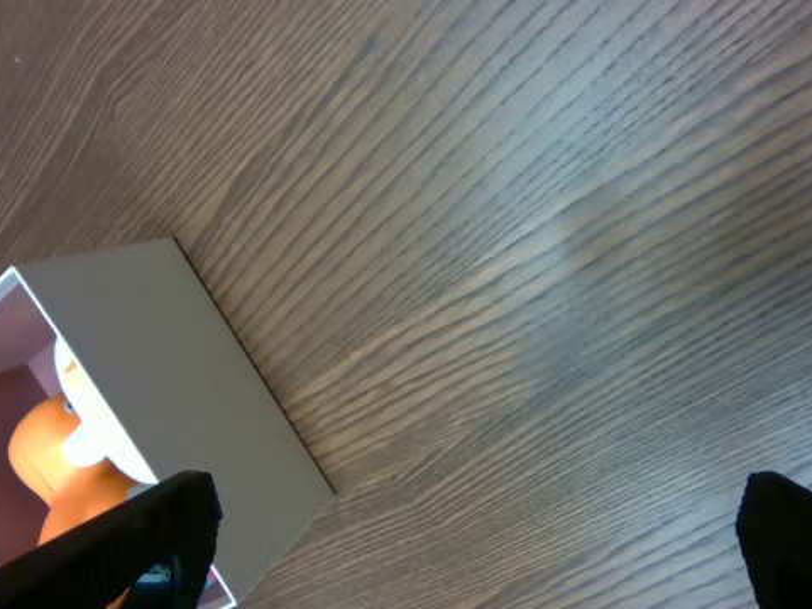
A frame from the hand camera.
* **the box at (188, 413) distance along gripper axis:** 6 inches
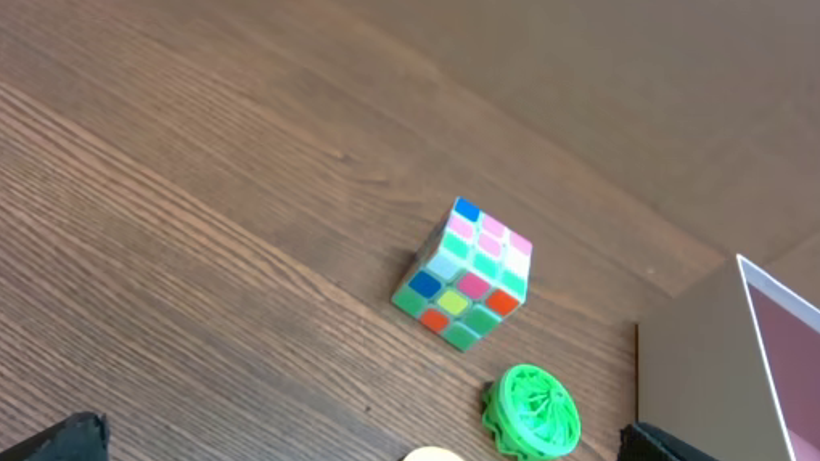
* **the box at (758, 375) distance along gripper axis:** 6 inches
